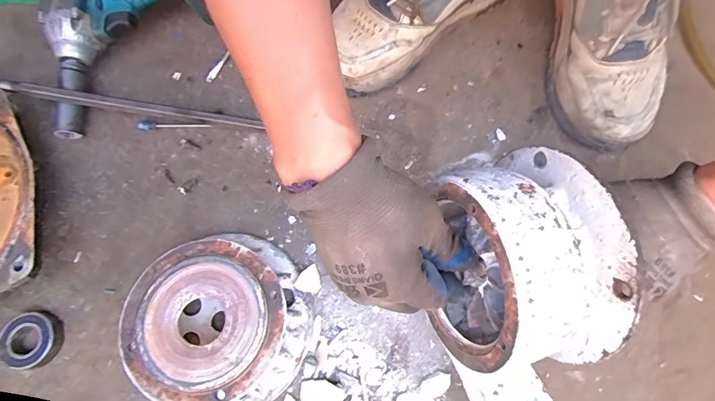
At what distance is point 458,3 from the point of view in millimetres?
427

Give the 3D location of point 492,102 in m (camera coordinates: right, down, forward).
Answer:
(0.150, -0.109, 0.456)

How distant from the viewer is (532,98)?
1.494 feet

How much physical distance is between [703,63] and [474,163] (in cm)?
28.9

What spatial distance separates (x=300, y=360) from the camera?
15.08 inches

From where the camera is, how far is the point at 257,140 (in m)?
0.461

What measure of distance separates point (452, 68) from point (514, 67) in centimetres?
7.1

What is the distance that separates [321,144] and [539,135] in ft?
0.986

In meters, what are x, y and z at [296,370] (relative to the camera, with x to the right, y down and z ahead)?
(-0.056, 0.157, 0.381)

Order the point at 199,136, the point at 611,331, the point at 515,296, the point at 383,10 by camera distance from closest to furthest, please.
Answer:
the point at 515,296 < the point at 611,331 < the point at 383,10 < the point at 199,136

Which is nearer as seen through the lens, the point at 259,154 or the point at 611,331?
the point at 611,331

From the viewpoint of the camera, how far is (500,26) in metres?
0.490

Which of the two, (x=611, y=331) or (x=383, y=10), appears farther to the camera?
(x=383, y=10)

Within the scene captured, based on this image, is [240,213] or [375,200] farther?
[240,213]

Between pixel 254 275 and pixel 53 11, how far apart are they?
36.6cm

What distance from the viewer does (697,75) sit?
444 millimetres

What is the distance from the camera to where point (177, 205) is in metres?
0.449

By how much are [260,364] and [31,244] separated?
0.798 ft

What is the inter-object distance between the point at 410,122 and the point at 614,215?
0.821 ft

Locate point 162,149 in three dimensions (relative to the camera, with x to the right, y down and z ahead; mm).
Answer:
(-215, -56, 471)

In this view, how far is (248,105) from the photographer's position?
47.3 centimetres

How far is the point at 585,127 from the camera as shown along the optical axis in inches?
16.34

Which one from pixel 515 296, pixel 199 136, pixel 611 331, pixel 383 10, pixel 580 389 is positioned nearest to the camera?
pixel 515 296
